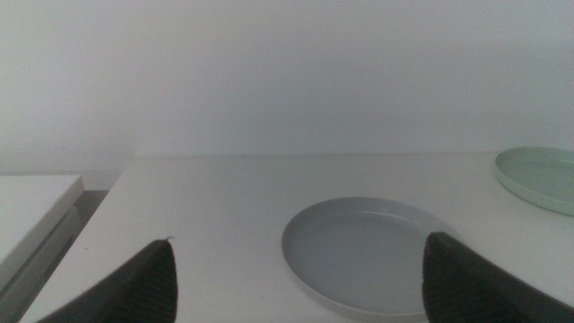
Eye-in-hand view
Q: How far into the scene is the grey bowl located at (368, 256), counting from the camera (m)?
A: Along the camera's viewing axis, the grey bowl located at (368, 256) is 0.407 metres out.
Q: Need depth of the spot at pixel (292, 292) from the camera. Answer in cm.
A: The spot at pixel (292, 292) appears at a camera distance of 36.6 centimetres.
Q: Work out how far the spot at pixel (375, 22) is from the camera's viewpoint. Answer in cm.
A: The camera is separated from the spot at pixel (375, 22) by 56.0 centimetres.
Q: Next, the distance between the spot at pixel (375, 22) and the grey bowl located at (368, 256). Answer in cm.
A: The vector from the spot at pixel (375, 22) to the grey bowl located at (368, 256) has a length of 32.7 centimetres.
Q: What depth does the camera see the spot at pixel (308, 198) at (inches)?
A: Seen from the camera, the spot at pixel (308, 198) lies at a depth of 20.5 inches.
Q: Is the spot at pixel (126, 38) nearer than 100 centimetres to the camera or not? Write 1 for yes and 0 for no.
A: 1
